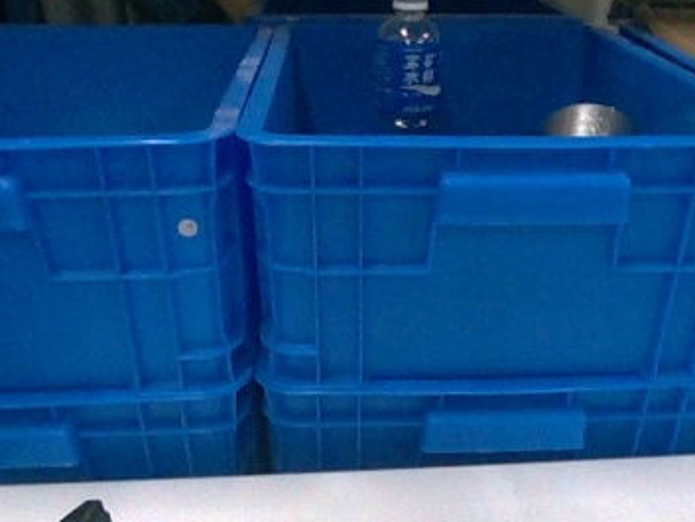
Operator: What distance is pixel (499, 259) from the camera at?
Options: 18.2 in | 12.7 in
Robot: 18.2 in
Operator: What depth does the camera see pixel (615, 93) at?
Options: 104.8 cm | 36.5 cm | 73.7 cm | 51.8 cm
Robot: 73.7 cm
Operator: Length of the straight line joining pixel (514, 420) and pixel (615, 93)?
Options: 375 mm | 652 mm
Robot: 375 mm
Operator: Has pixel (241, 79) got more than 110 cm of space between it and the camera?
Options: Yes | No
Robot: No
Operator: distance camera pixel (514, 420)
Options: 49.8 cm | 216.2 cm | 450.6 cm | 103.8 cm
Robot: 49.8 cm
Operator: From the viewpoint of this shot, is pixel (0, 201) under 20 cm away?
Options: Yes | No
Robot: No
